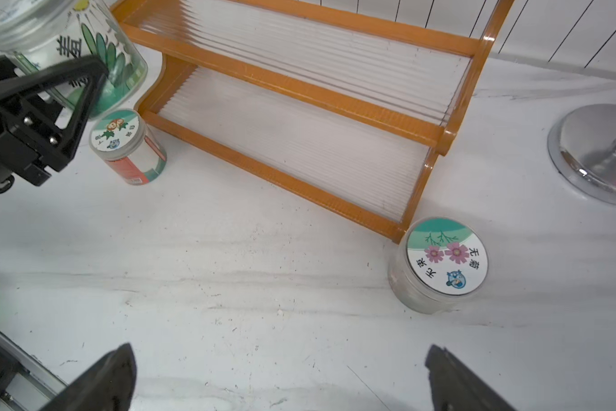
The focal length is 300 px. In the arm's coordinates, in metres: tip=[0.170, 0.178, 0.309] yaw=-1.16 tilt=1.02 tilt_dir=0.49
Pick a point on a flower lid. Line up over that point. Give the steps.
Flower lid: pixel (448, 260)
Where the gripper would land: (312, 387)
Gap right in the picture ≈ 0.146 m
Gap up in the picture ≈ 0.101 m
Picture right, in the arm's axes = (cos(yaw), sin(yaw)) = (cos(-1.16), sin(-1.16)) = (0.399, -0.917)
Picture up, in the arm's axes = (-sin(yaw), cos(yaw)) = (0.917, 0.399)
Move = gap right × picture right + gap up × picture up = 0.146 × (0.399, -0.917) + 0.101 × (0.917, 0.399) = (0.151, -0.094) m
Target = tip + move = (0.170, 0.178) + (0.151, -0.094) = (0.321, 0.084) m
Length of the move = √(0.151² + (-0.094)²) = 0.178 m
Lined up to begin with (within 0.02 m)? 0.178 ≥ 0.02, so no
